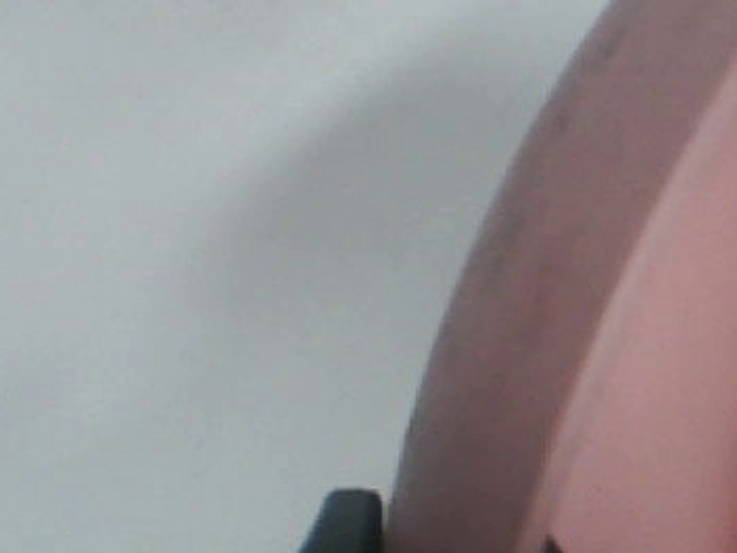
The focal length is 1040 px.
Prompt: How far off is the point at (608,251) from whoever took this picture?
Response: 0.078 m

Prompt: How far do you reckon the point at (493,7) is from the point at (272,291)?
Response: 0.110 m

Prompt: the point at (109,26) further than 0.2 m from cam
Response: yes

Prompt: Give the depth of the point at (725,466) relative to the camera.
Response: 0.151 m

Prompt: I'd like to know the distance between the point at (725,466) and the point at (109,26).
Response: 0.174 m

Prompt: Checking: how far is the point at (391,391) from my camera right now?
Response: 0.314 m

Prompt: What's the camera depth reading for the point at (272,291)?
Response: 0.286 m

